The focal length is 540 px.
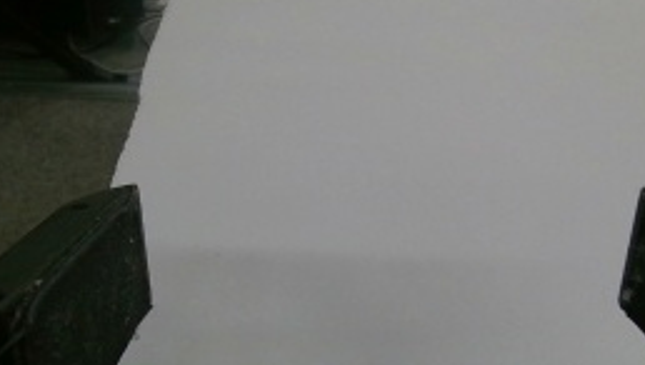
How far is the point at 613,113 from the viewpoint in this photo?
273 mm

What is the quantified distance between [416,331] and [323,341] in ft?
0.098

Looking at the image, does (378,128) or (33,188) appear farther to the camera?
(33,188)

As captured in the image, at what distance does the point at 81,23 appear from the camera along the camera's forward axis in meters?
1.453

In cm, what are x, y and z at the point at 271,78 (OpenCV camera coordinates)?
(-2.5, -5.0, 26.6)

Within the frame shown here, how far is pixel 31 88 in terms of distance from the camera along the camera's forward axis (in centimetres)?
153.3

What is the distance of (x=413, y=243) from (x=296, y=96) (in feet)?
0.325

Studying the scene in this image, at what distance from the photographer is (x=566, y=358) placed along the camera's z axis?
167 millimetres

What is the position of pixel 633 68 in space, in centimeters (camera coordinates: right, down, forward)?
(17.8, -6.5, 30.9)

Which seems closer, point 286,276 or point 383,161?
point 286,276

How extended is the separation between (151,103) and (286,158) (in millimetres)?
69

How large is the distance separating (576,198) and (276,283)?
13.1 centimetres

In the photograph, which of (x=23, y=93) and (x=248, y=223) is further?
(x=23, y=93)

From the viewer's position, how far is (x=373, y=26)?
1.039ft

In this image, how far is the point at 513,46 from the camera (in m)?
0.315

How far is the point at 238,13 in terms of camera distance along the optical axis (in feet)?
1.020

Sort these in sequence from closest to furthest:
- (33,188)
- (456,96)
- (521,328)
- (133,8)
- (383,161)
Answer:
(521,328) < (383,161) < (456,96) < (33,188) < (133,8)

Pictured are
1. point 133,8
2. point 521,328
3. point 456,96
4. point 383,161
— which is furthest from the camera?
point 133,8

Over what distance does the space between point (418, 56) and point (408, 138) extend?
7.5cm

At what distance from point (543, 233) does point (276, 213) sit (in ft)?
0.336

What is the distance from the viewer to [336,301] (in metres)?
0.175

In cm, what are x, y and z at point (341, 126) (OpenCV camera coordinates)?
(0.9, -2.5, 24.4)

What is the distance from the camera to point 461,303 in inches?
7.06
